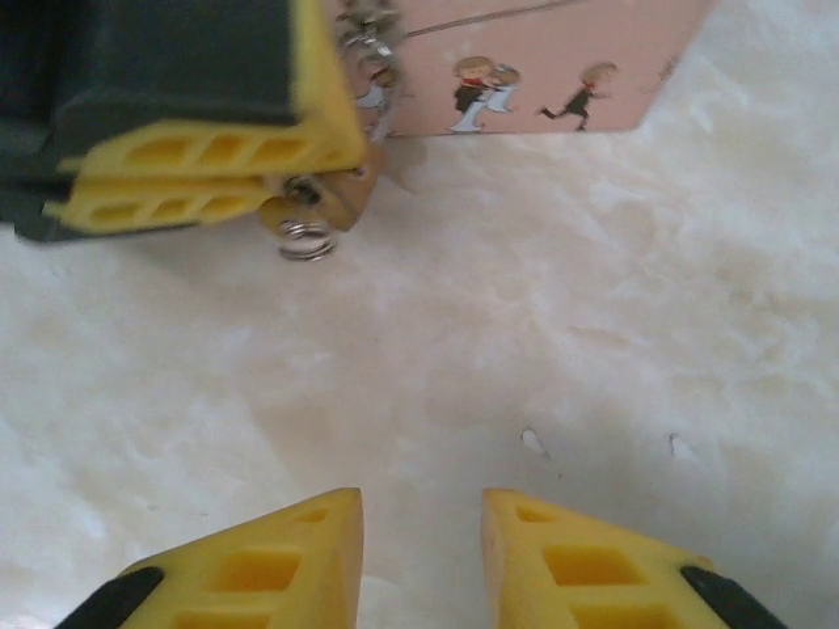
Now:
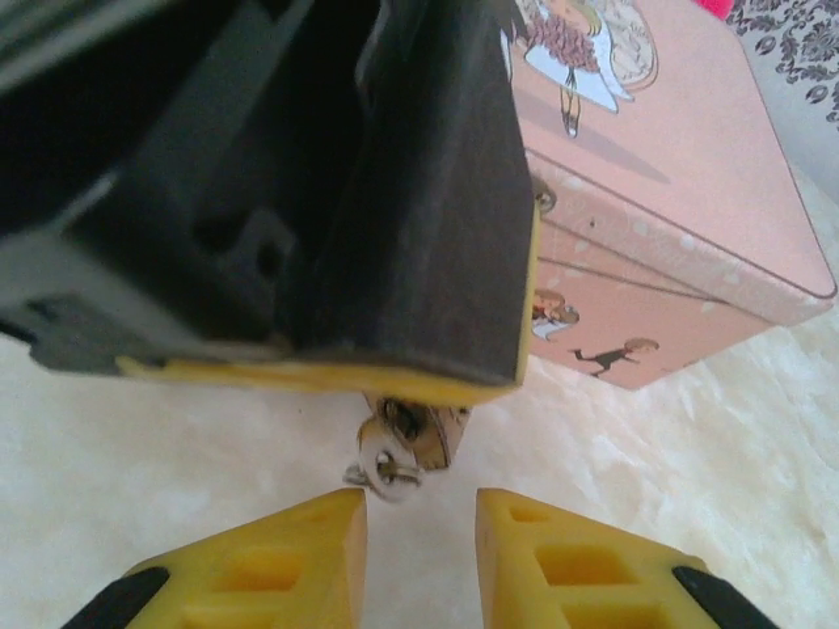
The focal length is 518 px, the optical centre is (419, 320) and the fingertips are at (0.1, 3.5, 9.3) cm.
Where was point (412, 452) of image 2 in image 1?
[322, 219]
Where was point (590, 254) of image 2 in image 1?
[474, 1]
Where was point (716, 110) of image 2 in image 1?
out of view
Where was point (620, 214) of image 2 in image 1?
out of view
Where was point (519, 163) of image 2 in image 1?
out of view
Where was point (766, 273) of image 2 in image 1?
out of view
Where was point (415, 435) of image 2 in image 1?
[320, 206]
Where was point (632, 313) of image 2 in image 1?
[563, 42]
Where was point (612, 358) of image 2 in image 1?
[582, 102]
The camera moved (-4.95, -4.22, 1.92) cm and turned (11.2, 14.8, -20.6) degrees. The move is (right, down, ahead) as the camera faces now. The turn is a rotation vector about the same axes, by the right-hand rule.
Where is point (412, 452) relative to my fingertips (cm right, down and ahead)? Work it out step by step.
In image 1: (322, 219)
Lens distortion: small
Without the rotation = (322, 219) rotated by (-11.2, -14.8, 20.6) degrees = (208, 262)
Parallax in x = 208 − 412 = -204 px
Pixels from centre = 208 − 419 = -211 px
Depth = (focal length × move right − pixels from centre × move ahead) / parallax = (518 × (-4.95) − (-211) × 1.92) / (-204) = (-2564.1 − (-405.12)) / (-204) = -2158.98 / (-204) = 10.6 cm
Right of the camera = (x − centre x) × depth / focal length = (412 − 419) × 10.6 / 518 = -0.1 cm
Down from the camera = (y − centre y) × depth / focal length = (452 − 320) × 10.6 / 518 = 2.7 cm
From the fingertips = (right, down, depth) − fingertips = (-0.1, 2.7, 10.6) − (0.1, 3.5, 9.3) = (-0.2, -0.8, 1.3) cm
Is that point where the fingertips would close? maybe
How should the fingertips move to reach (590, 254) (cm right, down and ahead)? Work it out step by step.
In image 1: (474, 1)
Lens distortion: small
Without the rotation = (474, 1) rotated by (-11.2, -14.8, 20.6) degrees = (424, 142)
Parallax in x = 424 − 590 = -166 px
Pixels from centre = 424 − 419 = 5 px
Depth = (focal length × move right − pixels from centre × move ahead) / parallax = (518 × (-4.95) − 5 × 1.92) / (-166) = (-2564.1 − 9.6) / (-166) = -2573.7 / (-166) = 15.5 cm
Right of the camera = (x − centre x) × depth / focal length = (590 − 419) × 15.5 / 518 = 5.1 cm
Down from the camera = (y − centre y) × depth / focal length = (254 − 320) × 15.5 / 518 = -2.0 cm
From the fingertips = (right, down, depth) − fingertips = (5.1, -2.0, 15.5) − (0.1, 3.5, 9.3) = (5.0, -5.5, 6.2) cm
Is that point where the fingertips would close? no
